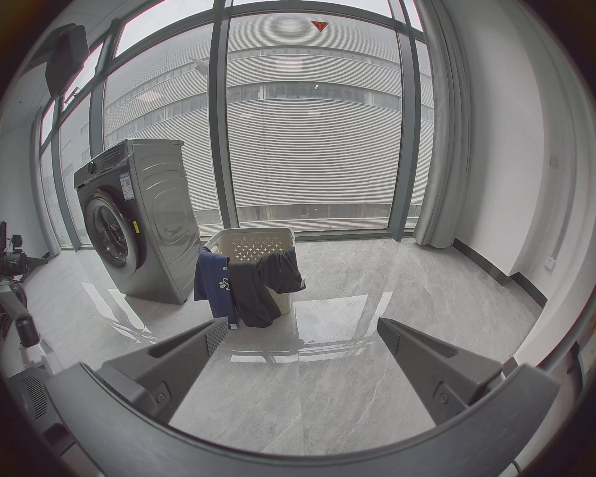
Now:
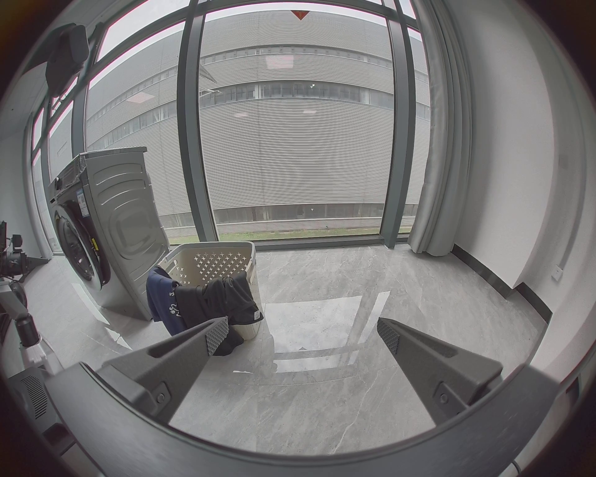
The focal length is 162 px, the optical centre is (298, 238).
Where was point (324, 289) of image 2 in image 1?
[343, 273]
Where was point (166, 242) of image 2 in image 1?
[198, 233]
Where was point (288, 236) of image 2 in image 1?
[306, 229]
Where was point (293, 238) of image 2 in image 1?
[310, 231]
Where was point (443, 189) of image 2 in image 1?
[444, 188]
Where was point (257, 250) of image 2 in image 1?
hidden
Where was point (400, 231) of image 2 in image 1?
[406, 226]
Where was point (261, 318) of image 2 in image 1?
[304, 287]
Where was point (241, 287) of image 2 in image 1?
[292, 259]
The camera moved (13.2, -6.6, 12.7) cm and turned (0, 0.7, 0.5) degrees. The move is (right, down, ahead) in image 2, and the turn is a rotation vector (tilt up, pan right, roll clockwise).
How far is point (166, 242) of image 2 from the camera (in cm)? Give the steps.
Same point in image 1: (198, 233)
Lens distortion: too large to triangulate
Depth by eye ≈ 79.9 cm
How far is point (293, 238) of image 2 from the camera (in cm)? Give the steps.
Same point in image 1: (310, 231)
Lens distortion: small
Without the rotation = (310, 231) rotated by (0, -0.7, -0.5) degrees = (308, 231)
Disparity in x = 308 − 293 = 15 px
Pixels from centre = 308 − 298 = 10 px
Depth = (focal length × move right − pixels from centre × move ahead) ÷ disparity = (162 × 13.2 − 10 × 12.7) ÷ 15 = (2138.4 − 127) ÷ 15 = 2011.4 ÷ 15 = 134.1 cm
